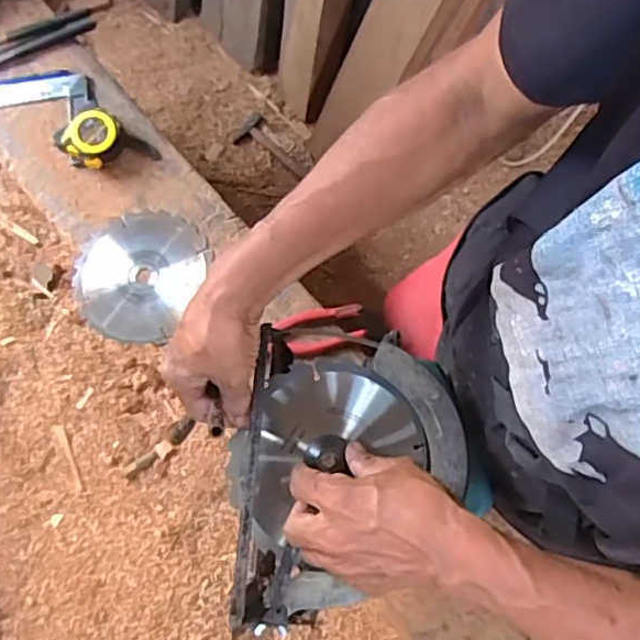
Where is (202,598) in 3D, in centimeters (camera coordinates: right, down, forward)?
(-15.1, 36.4, 85.0)

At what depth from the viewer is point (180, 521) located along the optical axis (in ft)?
3.022

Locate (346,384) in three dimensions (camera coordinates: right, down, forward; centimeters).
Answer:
(2.4, 5.4, 54.7)

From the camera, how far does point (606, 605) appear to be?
0.377m

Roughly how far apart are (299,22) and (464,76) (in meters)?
1.009

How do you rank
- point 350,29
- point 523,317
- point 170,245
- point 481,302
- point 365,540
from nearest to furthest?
point 523,317
point 365,540
point 481,302
point 170,245
point 350,29

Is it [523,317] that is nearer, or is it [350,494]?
[523,317]

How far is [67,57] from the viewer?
2.840 feet

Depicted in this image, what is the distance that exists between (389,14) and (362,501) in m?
0.962

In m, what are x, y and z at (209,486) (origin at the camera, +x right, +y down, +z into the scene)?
(-0.160, 0.245, 0.957)

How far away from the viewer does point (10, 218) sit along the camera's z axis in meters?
1.255

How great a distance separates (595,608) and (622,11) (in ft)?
1.062

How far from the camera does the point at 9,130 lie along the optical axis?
0.844 meters

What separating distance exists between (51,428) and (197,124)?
0.777 metres

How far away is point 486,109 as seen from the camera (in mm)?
399

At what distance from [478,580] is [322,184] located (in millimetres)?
279

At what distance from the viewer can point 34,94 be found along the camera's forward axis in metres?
0.864

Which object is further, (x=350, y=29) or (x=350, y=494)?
(x=350, y=29)

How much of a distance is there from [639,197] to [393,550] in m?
0.277

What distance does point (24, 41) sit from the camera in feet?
2.820

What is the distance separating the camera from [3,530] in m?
0.975

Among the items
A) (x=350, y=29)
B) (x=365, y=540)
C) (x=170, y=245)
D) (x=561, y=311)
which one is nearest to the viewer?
(x=561, y=311)
